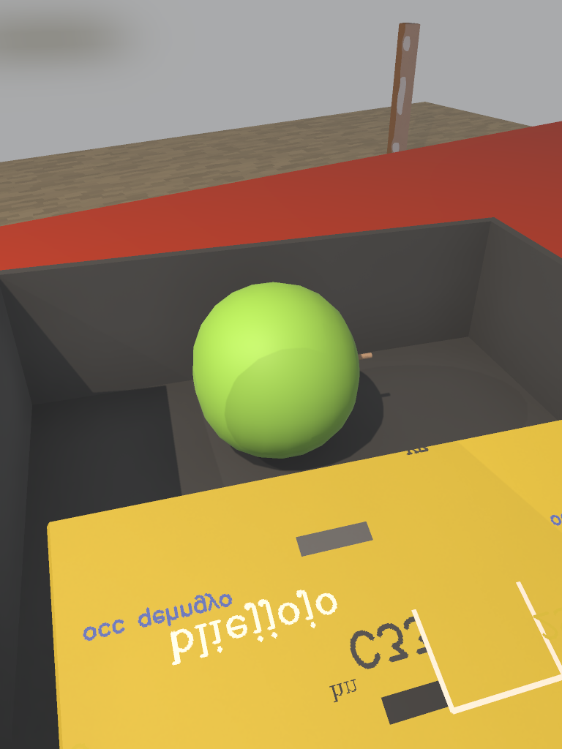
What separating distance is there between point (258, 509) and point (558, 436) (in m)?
0.099

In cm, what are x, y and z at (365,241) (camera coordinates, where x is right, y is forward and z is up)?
(4.4, 32.3, 6.8)

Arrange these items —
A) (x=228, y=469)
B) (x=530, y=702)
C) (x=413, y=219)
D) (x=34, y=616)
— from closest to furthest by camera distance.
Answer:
(x=530, y=702) < (x=34, y=616) < (x=228, y=469) < (x=413, y=219)

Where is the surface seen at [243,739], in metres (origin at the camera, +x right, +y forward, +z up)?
(-0.008, 0.139, -0.081)

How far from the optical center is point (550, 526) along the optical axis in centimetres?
17.9

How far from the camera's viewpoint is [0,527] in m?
0.211

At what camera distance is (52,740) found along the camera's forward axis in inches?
7.21

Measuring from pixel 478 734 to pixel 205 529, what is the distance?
81 millimetres

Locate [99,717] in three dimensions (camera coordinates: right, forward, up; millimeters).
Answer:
(-40, 139, -76)

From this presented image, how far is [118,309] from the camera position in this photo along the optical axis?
0.304 m

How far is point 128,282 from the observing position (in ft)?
0.979

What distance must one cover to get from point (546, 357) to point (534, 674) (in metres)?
0.190

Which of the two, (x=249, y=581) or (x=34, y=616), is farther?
(x=34, y=616)

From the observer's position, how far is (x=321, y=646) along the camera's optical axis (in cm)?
15.3

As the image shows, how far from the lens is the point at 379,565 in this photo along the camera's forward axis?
167 millimetres

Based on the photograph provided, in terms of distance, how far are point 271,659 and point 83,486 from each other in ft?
0.485

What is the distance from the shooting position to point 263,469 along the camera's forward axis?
0.280 metres

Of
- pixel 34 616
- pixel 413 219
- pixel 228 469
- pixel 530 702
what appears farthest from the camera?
pixel 413 219

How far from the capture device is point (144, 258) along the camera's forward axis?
29.5 centimetres

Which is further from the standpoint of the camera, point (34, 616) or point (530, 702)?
point (34, 616)

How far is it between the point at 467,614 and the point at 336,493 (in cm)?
4.6

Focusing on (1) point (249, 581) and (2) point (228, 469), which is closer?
(1) point (249, 581)

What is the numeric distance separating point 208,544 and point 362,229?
0.414 m
